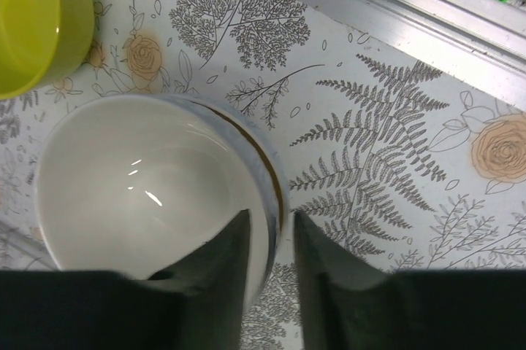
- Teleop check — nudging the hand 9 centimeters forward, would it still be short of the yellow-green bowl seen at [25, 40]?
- yes
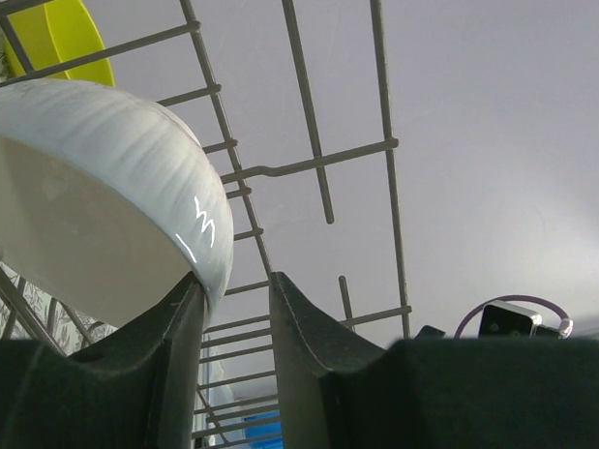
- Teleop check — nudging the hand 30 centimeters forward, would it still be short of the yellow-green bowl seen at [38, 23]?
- no
